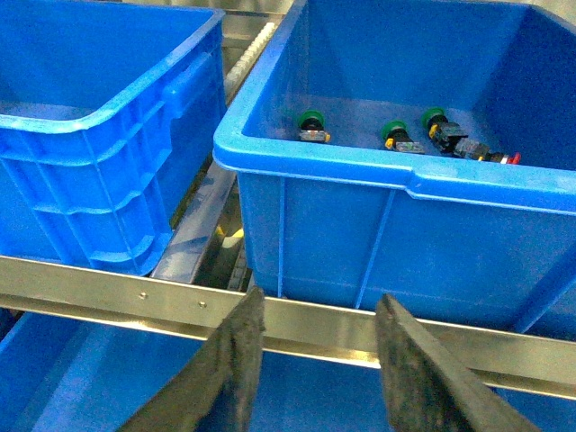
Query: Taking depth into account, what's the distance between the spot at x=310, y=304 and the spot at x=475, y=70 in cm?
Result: 53.4 cm
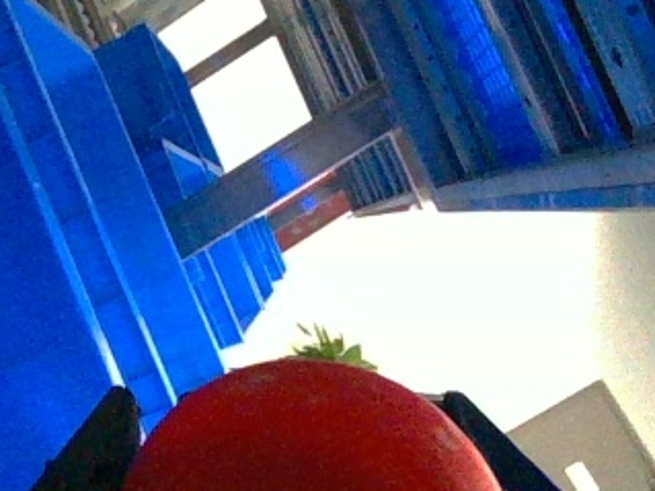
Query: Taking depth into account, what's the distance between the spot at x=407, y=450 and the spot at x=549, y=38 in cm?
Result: 60.6 cm
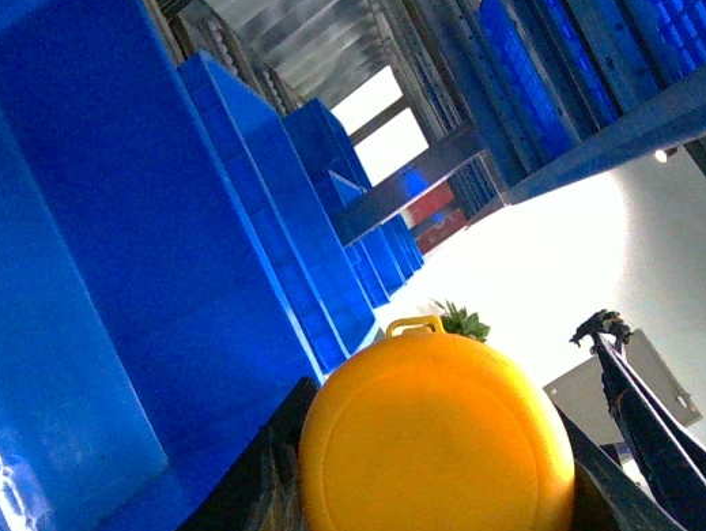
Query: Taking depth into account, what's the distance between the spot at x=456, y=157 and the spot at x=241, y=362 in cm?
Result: 67.8 cm
